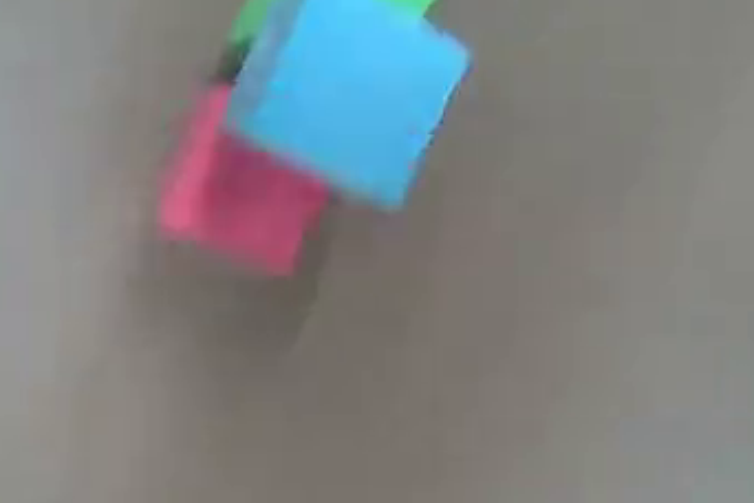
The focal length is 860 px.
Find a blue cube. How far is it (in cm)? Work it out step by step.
Pixel: (347, 80)
Endpoints: (257, 39), (433, 131)
Apparent size = √((433 - 257)² + (131 - 39)²) = 199 px
True size ≈ 7.3 cm
Distance = focal length · true size / apparent size = 860 · 7.3 / 199 = 31.5 cm
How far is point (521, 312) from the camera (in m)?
0.455
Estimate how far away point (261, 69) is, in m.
0.301
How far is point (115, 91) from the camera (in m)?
0.383
